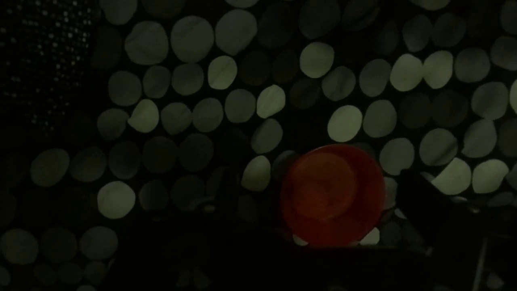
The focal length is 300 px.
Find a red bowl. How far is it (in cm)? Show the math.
Pixel: (333, 195)
Endpoints: (280, 197), (385, 193)
Size in the image = √((385 - 280)² + (197 - 193)²) = 105 px
True size ≈ 12.0 cm
Depth = focal length × true size / size in the image = 300 × 12.0 / 105 = 34.3 cm
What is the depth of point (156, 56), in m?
0.356
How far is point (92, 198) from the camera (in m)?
0.374
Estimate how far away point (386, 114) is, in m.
0.357
